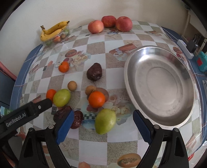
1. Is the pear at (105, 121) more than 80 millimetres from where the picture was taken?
Yes.
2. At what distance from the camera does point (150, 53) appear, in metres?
0.192 metres.
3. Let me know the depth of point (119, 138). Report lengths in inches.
5.6 inches.
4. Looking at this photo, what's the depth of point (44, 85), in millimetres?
233 millimetres.
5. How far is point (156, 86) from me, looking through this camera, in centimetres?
17.2 centimetres.
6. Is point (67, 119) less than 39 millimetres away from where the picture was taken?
No.
